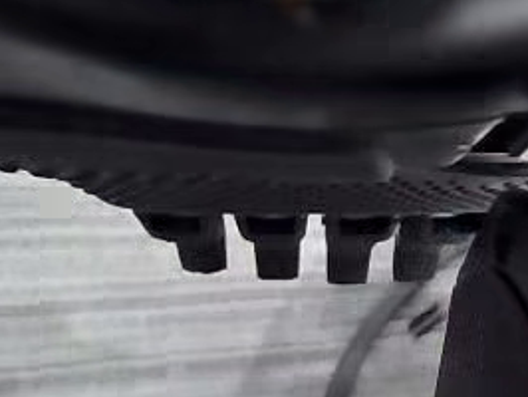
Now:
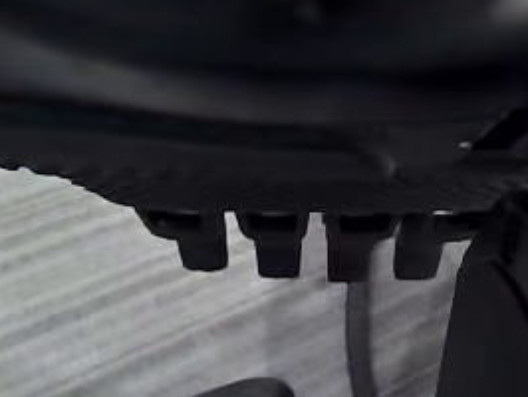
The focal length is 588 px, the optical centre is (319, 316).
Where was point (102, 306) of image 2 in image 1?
[97, 309]
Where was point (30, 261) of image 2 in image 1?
[49, 246]
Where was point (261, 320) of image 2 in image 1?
[241, 373]
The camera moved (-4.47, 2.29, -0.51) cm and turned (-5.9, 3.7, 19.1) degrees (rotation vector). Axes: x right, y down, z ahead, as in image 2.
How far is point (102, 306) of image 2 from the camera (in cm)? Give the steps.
Same point in image 1: (97, 309)
Lens distortion: small
Without the rotation = (97, 309) rotated by (5.9, -3.7, -19.1) degrees = (53, 330)
Shift in x = 53 - 102 = -49 px
Pixels from centre = 53 - 319 = -266 px
Depth = (focal length × move right - pixels from centre × move ahead) / shift = (588 × (-4.47) - (-266) × (-0.51)) / (-49) = (-2628.36 - 135.66) / (-49) = -2764.02 / (-49) = 56.4 cm
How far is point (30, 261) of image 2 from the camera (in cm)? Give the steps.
Same point in image 1: (49, 246)
Lens distortion: small
Without the rotation = (49, 246) rotated by (5.9, -3.7, -19.1) degrees = (-20, 285)
Shift in x = -20 - 30 = -50 px
Pixels from centre = -20 - 319 = -339 px
Depth = (focal length × move right - pixels from centre × move ahead) / shift = (588 × (-4.47) - (-339) × (-0.51)) / (-50) = (-2628.36 - 172.89) / (-50) = -2801.25 / (-50) = 56.0 cm
